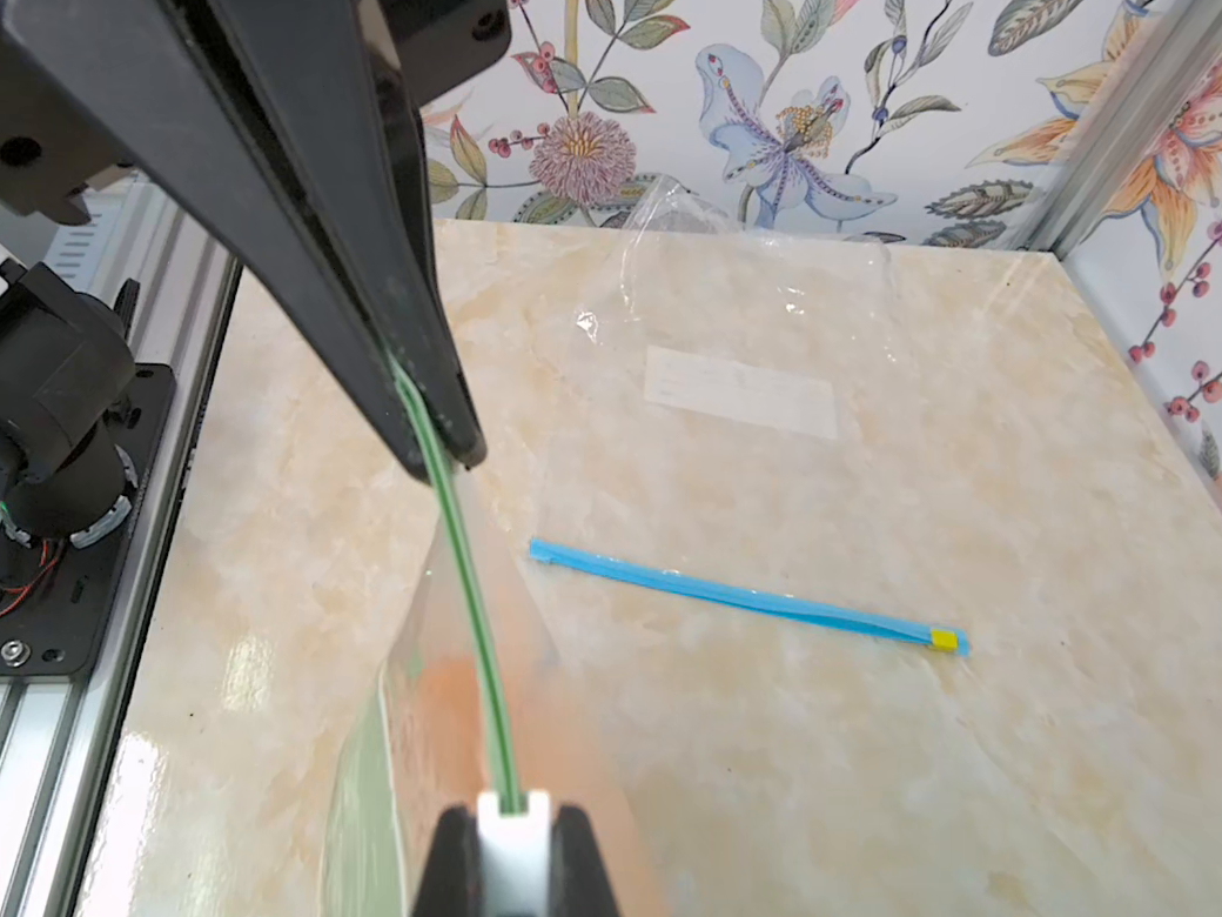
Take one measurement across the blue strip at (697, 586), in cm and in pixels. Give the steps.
Real size ≈ 24.2 cm
Opposite edges: (528, 550), (931, 637)
Apparent size = √((931 − 528)² + (637 − 550)²) = 412 px
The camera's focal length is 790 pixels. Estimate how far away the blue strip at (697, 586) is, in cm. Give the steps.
Distance = focal length × real size ÷ apparent size = 790 × 24.2 ÷ 412 = 46.4 cm
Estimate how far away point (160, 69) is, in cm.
10.1
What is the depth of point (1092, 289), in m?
0.70
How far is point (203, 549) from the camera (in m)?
0.46
